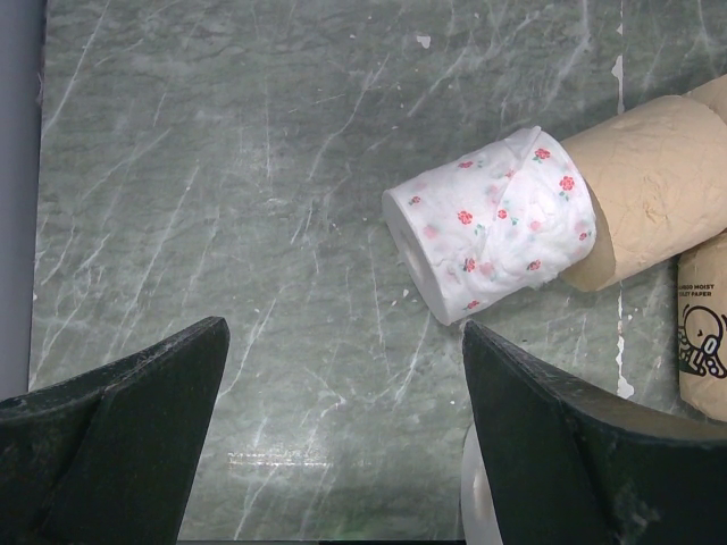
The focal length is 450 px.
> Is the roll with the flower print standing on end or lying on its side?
Lying on its side
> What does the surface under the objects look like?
It is a grey-green surface with pale, marble-like veins and a few chipped spots.
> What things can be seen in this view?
Paper rolls, a brown printed package, and dark gripper fingers
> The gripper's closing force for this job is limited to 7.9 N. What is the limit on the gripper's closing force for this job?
The closing force is limited to 7.9 N.
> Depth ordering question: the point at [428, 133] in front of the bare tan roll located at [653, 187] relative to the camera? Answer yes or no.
No.
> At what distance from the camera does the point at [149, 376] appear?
Somewhere near 9.4 cm.
